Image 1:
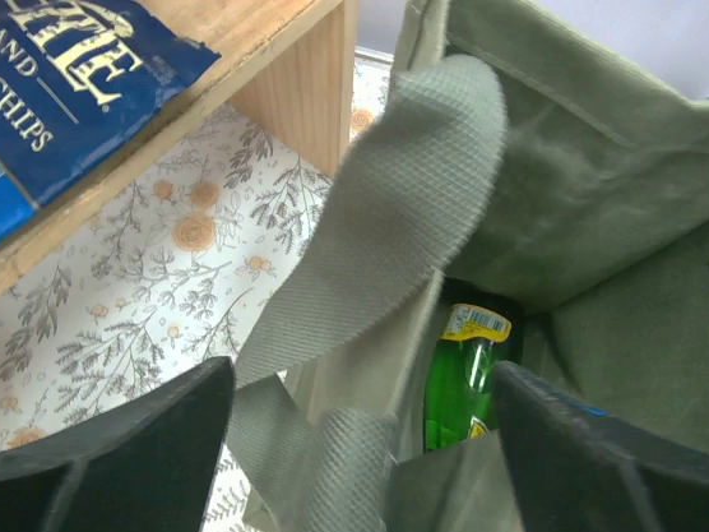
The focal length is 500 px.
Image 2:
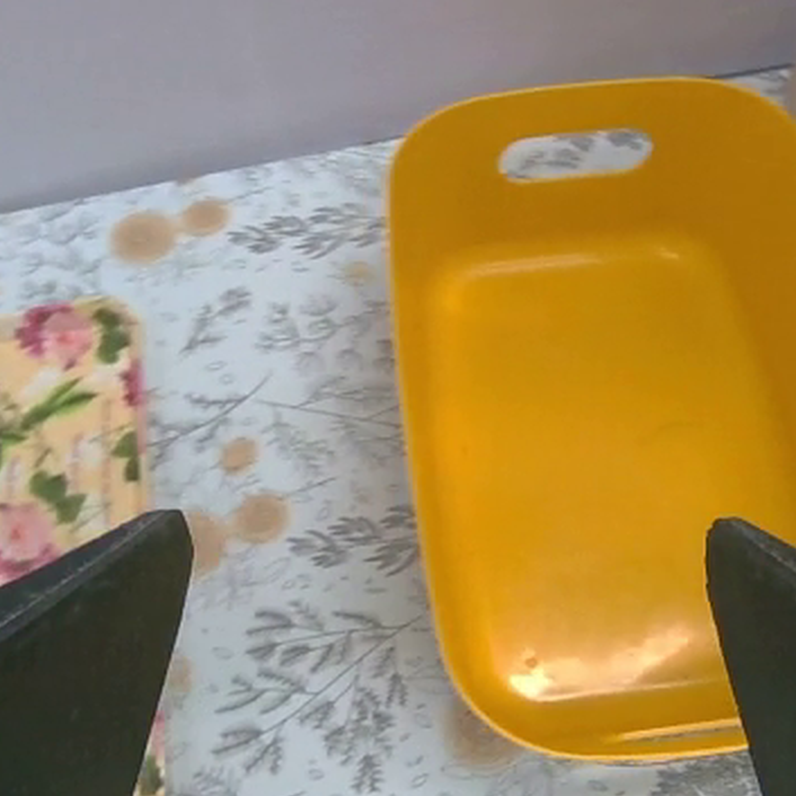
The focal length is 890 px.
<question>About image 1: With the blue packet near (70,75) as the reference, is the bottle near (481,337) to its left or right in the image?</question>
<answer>right</answer>
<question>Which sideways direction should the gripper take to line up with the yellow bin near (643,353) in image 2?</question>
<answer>right</answer>
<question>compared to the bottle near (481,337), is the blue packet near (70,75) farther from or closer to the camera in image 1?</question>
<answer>closer</answer>
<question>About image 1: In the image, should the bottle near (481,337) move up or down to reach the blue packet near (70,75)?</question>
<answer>up</answer>
